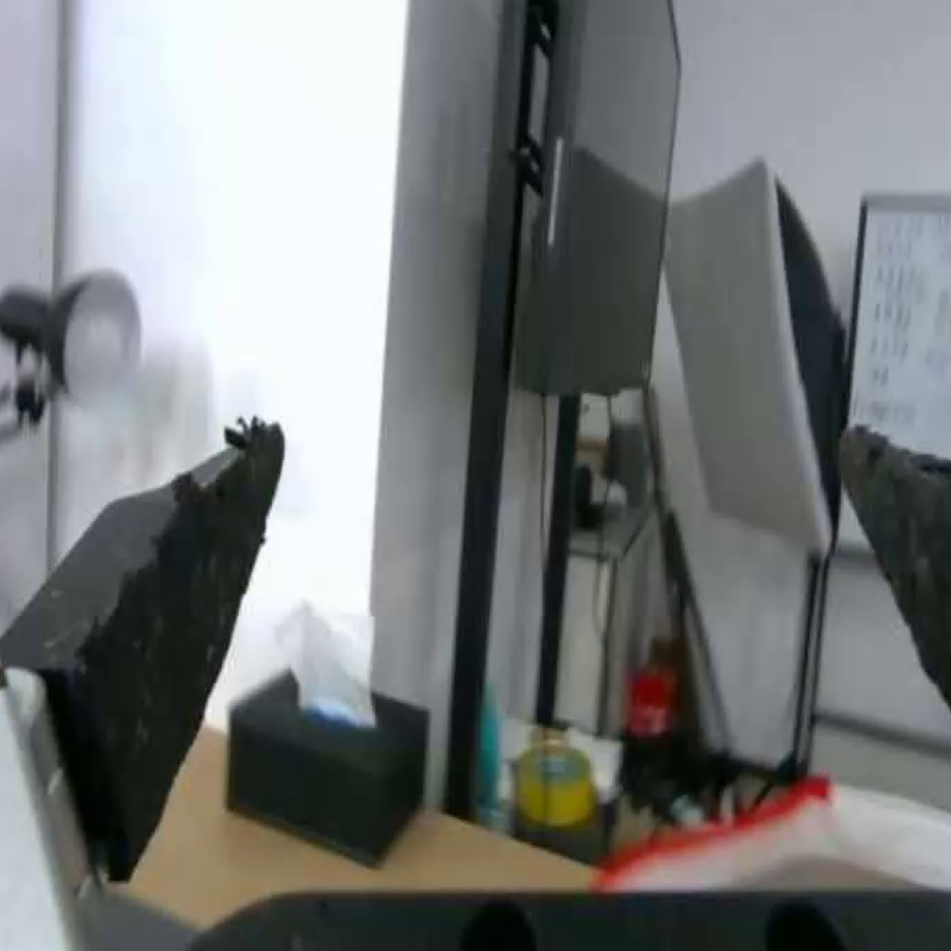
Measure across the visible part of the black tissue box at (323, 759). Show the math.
Actual size ≈ 23.1 cm
Opposite edges: (230, 725), (422, 797)
Size in pixels = √((422 - 230)² + (797 - 725)²) = 205 px
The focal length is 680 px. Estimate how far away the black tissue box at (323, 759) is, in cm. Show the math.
Depth = focal length · actual size / size in pixels = 680 · 23.1 / 205 = 76.6 cm
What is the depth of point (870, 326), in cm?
248.7
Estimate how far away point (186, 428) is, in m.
0.929
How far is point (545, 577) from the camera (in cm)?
144.7
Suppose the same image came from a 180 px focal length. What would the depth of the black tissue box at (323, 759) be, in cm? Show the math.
Depth = focal length · actual size / size in pixels = 180 · 23.1 / 205 = 20.3 cm
